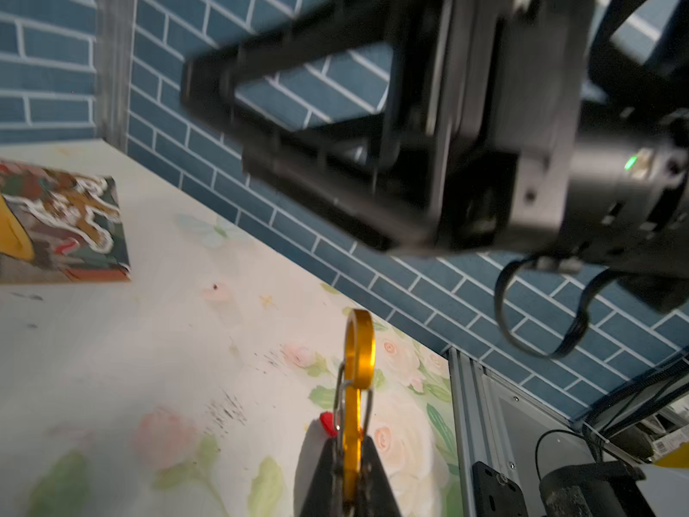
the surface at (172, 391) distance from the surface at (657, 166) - 331 millimetres
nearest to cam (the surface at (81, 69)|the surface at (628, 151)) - The surface at (628, 151)
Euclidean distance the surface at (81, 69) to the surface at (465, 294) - 690 millimetres
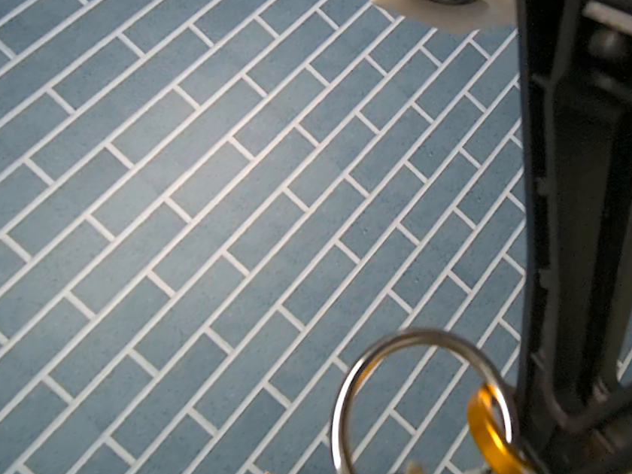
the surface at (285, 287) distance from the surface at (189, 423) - 149 millimetres
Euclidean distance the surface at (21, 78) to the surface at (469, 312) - 552 millimetres
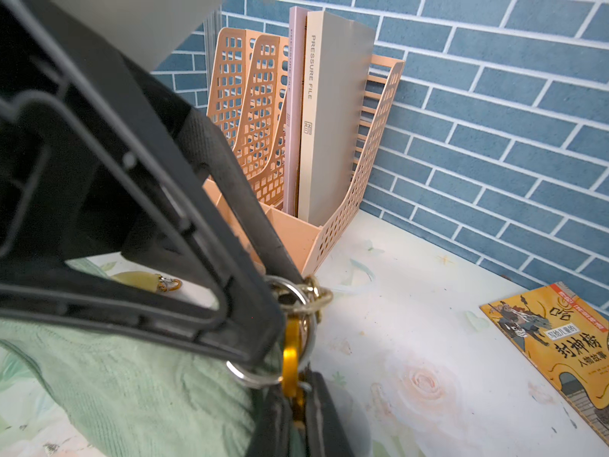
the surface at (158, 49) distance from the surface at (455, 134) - 539 millimetres
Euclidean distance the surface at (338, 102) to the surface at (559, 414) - 456 millimetres
